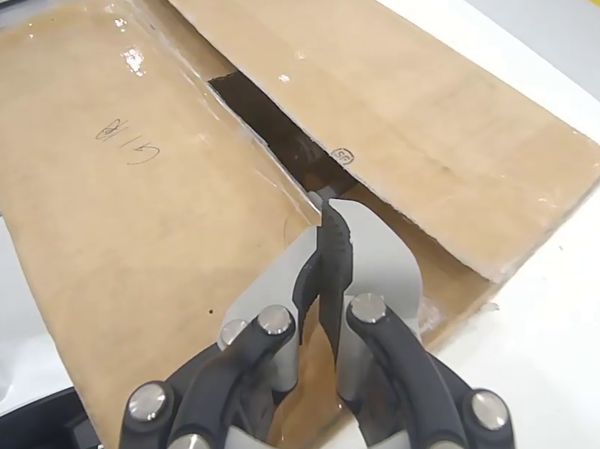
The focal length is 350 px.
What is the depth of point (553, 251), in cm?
32.1
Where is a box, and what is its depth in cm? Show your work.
Pixel: (155, 127)
Edge pixels: (16, 250), (491, 74)
Apparent span = sqrt((491 - 16)^2 + (250 - 74)^2) = 507 px
Actual span ≈ 25.6 cm
Depth = focal length * actual span / apparent span = 350 * 25.6 / 507 = 17.7 cm
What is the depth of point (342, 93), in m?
0.17
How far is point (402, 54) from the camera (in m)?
0.19
